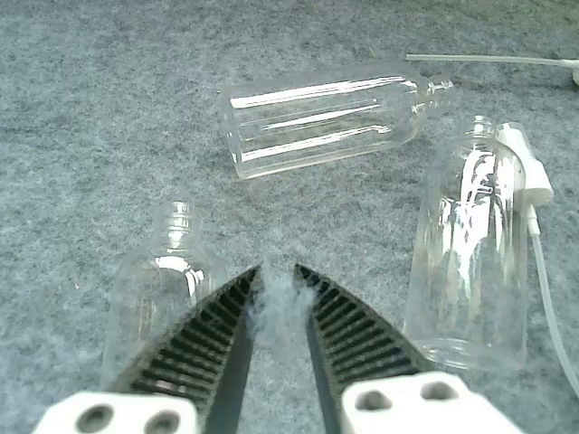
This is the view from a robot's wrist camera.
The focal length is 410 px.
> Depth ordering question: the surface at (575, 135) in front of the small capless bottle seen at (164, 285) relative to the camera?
No
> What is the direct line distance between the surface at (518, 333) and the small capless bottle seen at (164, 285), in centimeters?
15.5 centimeters
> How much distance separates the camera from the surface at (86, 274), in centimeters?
17.7 centimeters
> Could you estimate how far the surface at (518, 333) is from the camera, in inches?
7.0 inches
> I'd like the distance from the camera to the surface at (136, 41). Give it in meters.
0.242 meters
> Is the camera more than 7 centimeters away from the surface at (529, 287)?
Yes
